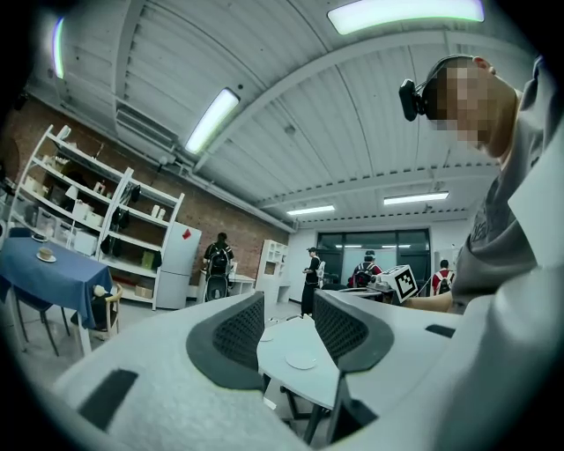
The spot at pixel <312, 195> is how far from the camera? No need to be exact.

2.8 m.

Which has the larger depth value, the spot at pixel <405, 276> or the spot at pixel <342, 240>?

The spot at pixel <342, 240>.

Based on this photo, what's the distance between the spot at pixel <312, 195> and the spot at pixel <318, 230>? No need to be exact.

2.2 m.

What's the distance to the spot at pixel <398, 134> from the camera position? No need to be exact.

1.2 m.

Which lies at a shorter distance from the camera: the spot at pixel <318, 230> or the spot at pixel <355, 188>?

The spot at pixel <355, 188>.

